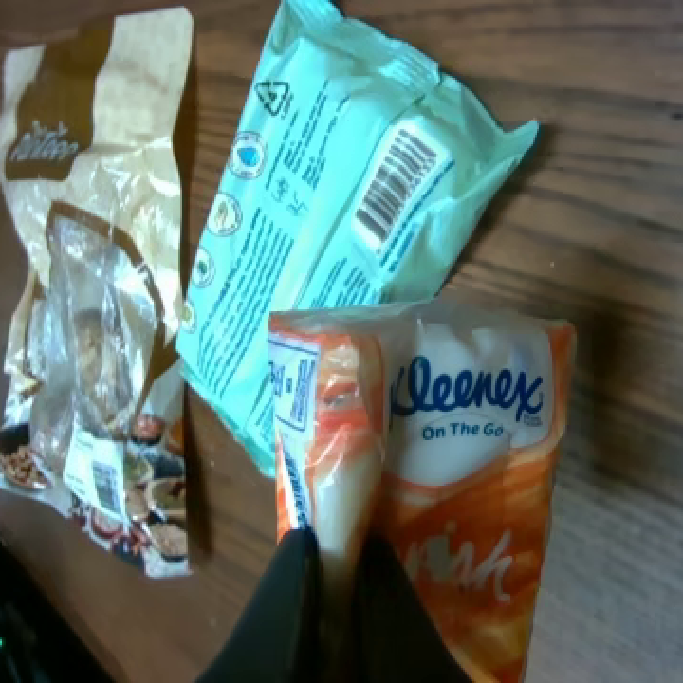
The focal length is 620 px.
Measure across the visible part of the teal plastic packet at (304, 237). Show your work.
Actual span ≈ 12.1 cm
Edges: (205, 399), (419, 53)
Span in pixels = √((419 - 205)² + (399 - 53)²) = 407 px
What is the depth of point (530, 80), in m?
0.14
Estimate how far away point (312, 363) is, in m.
0.09
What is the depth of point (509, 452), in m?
0.10
